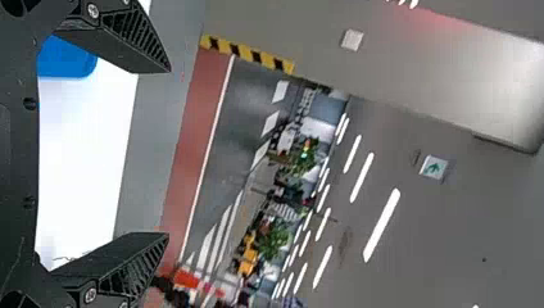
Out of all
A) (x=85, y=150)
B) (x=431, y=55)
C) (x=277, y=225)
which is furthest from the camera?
(x=277, y=225)

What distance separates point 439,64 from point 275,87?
3426 mm

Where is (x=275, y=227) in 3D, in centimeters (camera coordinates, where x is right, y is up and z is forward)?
(7.8, -232.5, 857.4)

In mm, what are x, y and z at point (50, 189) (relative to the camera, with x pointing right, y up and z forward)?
(-324, -54, 402)

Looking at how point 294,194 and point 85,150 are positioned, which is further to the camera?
point 294,194

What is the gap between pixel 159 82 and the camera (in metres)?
1.871

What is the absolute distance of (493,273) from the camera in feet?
6.366

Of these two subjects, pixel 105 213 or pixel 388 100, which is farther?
pixel 388 100

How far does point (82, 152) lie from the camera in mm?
441

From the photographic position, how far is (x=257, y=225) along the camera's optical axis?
8.553 metres

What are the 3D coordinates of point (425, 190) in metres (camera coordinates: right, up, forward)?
(1.785, -0.445, 3.231)

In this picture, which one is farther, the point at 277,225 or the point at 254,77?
the point at 277,225

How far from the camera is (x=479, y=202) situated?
2301 millimetres

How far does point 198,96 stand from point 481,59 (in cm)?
245.5

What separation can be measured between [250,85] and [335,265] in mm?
3783

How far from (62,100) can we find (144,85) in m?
1.496

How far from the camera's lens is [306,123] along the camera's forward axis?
28.550ft

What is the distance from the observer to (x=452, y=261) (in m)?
2.385

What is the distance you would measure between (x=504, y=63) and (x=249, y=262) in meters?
6.840

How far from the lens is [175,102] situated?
7.000 ft

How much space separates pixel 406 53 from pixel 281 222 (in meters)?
7.330

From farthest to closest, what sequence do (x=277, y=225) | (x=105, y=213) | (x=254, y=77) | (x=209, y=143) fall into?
(x=277, y=225) → (x=254, y=77) → (x=209, y=143) → (x=105, y=213)

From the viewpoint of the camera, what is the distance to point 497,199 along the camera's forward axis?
83.81 inches
